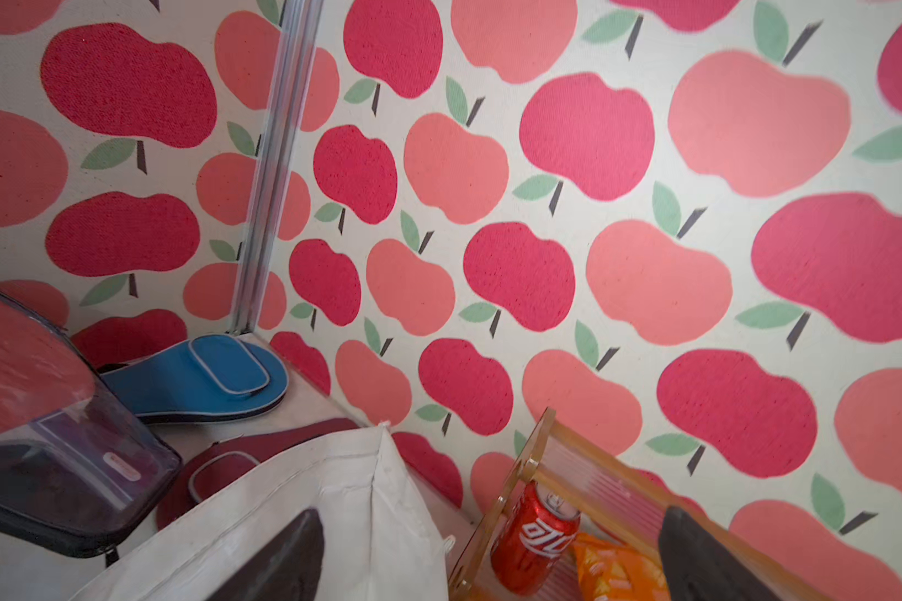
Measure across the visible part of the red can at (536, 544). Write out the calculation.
True size ≈ 6.1 cm
Edge pixels: (505, 526), (559, 557)
Size in the image = √((559 - 505)² + (557 - 526)²) = 62 px
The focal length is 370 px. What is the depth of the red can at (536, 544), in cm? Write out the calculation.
Depth = focal length · true size / size in the image = 370 · 6.1 / 62 = 36.4 cm
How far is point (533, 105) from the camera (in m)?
0.532
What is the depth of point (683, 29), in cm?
45.1
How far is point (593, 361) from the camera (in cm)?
56.4
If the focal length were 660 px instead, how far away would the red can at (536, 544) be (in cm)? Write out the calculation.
Depth = focal length · true size / size in the image = 660 · 6.1 / 62 = 64.9 cm
